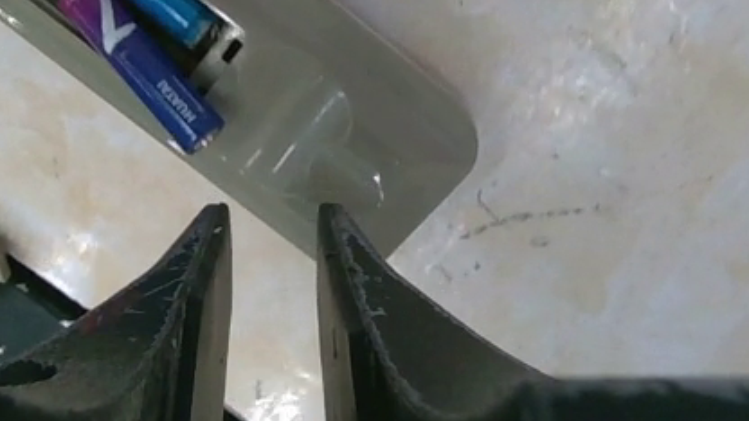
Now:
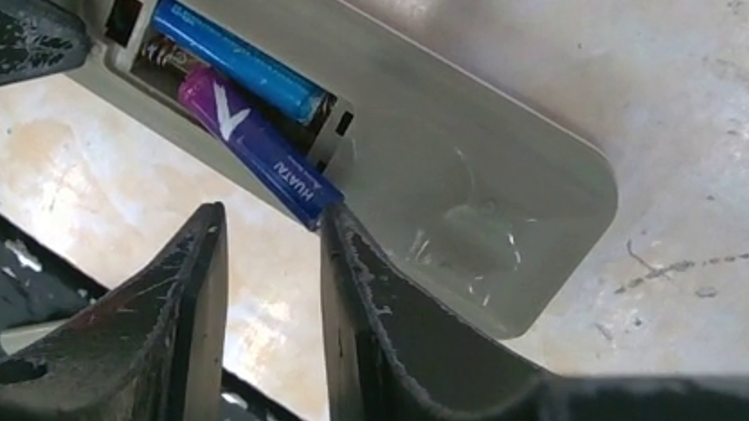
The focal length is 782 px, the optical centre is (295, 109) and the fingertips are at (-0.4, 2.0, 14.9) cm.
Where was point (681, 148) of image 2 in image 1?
[537, 108]
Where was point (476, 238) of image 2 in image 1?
[346, 175]
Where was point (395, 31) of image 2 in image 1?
out of view
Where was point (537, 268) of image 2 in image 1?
[397, 209]
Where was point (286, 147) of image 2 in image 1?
[170, 67]
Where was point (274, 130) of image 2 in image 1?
[159, 49]
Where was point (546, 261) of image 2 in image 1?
[406, 203]
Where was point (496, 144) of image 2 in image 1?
[377, 87]
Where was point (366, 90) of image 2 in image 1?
[258, 20]
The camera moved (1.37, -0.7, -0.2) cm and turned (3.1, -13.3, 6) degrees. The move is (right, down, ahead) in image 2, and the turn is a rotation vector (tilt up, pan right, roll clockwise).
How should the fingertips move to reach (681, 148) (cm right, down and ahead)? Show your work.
In image 1: (537, 108)
Lens distortion: small
With the camera's turn undone = (537, 108) rotated by (-3.1, 13.3, -6) degrees = (756, 114)
Shift in x = 756 - 681 = 75 px
Pixels from centre = 756 - 295 = 461 px
Depth = (focal length · move right - pixels from centre · move ahead) / shift = (782 · 1.37 - 461 · (-0.2)) / 75 = (1071.34 - (-92.2)) / 75 = 1163.54 / 75 = 15.5 cm
Right of the camera = (x - centre x) · depth / focal length = (681 - 295) · 15.5 / 782 = 7.7 cm
Down from the camera = (y - centre y) · depth / focal length = (148 - 109) · 15.5 / 782 = 0.8 cm
Offset = (right, down, depth) - fingertips = (7.7, 0.8, 15.5) - (-0.4, 2.0, 14.9) = (8.1, -1.2, 0.6) cm
If I closed now, would that point be between the fingertips? no
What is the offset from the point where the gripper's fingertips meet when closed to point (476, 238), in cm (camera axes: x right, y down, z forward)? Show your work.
In image 1: (346, 175)
Lens distortion: small
With the camera's turn undone = (346, 175) rotated by (-3.1, 13.3, -6) degrees = (545, 206)
Shift in x = 545 - 476 = 69 px
Pixels from centre = 545 - 295 = 250 px
Depth = (focal length · move right - pixels from centre · move ahead) / shift = (782 · 1.37 - 250 · (-0.2)) / 69 = (1071.34 - (-50)) / 69 = 1121.34 / 69 = 16.3 cm
Right of the camera = (x - centre x) · depth / focal length = (476 - 295) · 16.3 / 782 = 3.8 cm
Down from the camera = (y - centre y) · depth / focal length = (238 - 109) · 16.3 / 782 = 2.7 cm
Offset = (right, down, depth) - fingertips = (3.8, 2.7, 16.3) - (-0.4, 2.0, 14.9) = (4.2, 0.7, 1.4) cm
If I closed now, would that point be between the fingertips? maybe
